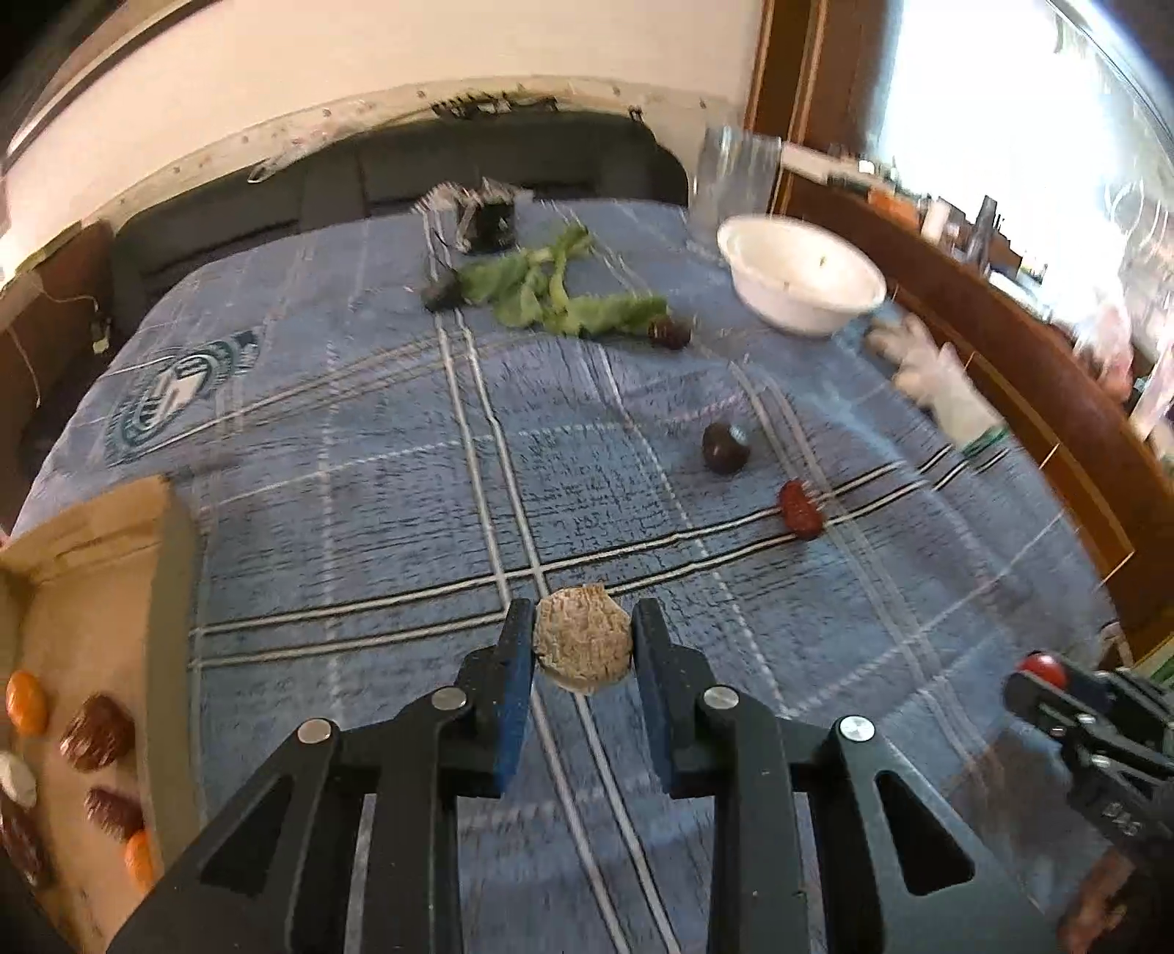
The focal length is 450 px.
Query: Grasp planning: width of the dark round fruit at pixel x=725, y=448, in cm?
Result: 2.4 cm
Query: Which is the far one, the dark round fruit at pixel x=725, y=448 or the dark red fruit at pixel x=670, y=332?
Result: The dark red fruit
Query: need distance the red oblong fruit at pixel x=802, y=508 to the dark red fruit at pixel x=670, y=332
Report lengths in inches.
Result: 6.1 in
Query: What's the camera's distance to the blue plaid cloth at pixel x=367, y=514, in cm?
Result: 18.2 cm
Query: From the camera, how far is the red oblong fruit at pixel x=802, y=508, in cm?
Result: 18.7 cm
